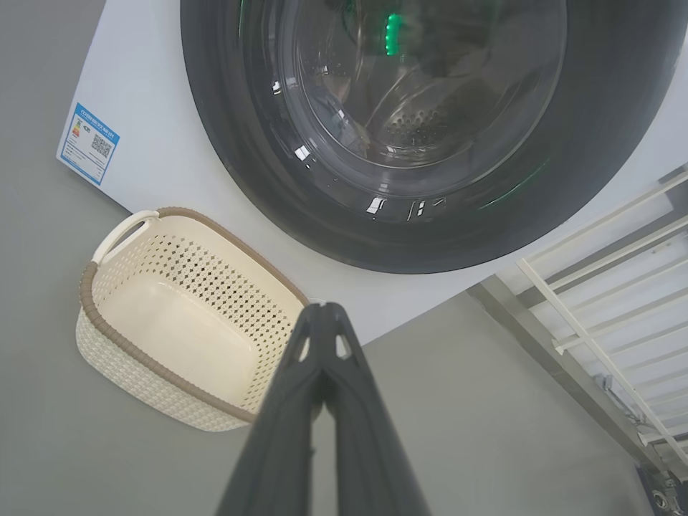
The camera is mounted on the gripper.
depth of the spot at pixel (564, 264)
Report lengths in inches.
The camera is 66 in from the spot at pixel (564, 264).
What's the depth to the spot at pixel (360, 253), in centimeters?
Roughly 48 cm.
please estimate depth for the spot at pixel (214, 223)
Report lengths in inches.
Around 20 in.
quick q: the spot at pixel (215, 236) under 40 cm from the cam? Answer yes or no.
no
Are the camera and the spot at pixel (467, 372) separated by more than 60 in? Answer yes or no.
no
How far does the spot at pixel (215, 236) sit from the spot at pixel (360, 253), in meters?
About 0.22 m apart.
